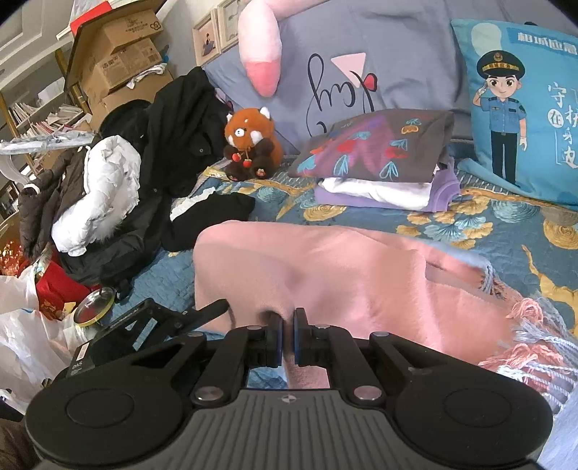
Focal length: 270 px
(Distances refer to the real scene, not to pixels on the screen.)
Euclidean the point at <456, 234>–the point at <242, 212>	46.6 cm
straight-line distance the point at <494, 140> to the point at <451, 199>	14.4 cm
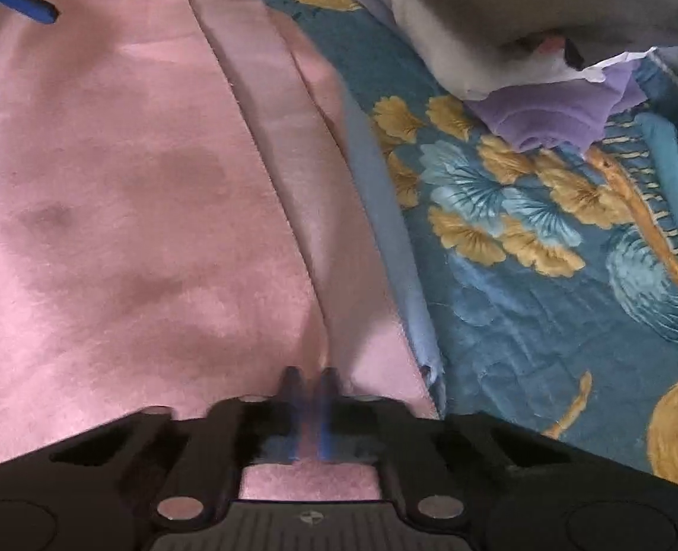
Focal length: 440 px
Euclidean the point at <621, 348>–the point at <269, 79>	24.6 cm
straight-line distance the point at <349, 253> to the point at <364, 176>	4.1 cm
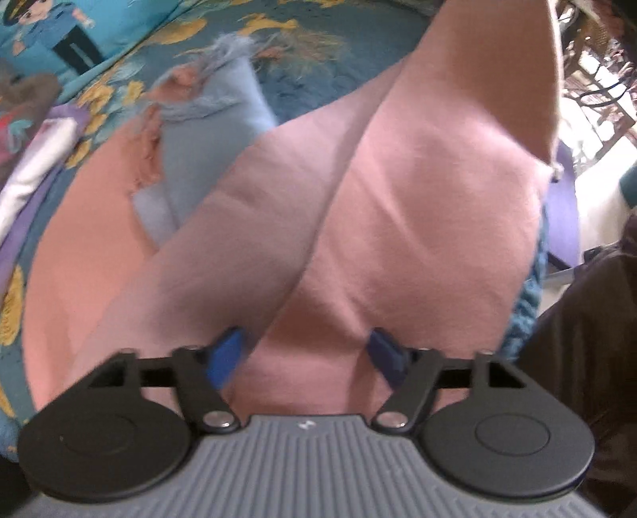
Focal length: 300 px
Euclidean the point at <63, 188>–the point at <94, 139>	6.4 cm
straight-line distance the point at <235, 57> to the point at <116, 167>	13.1 cm
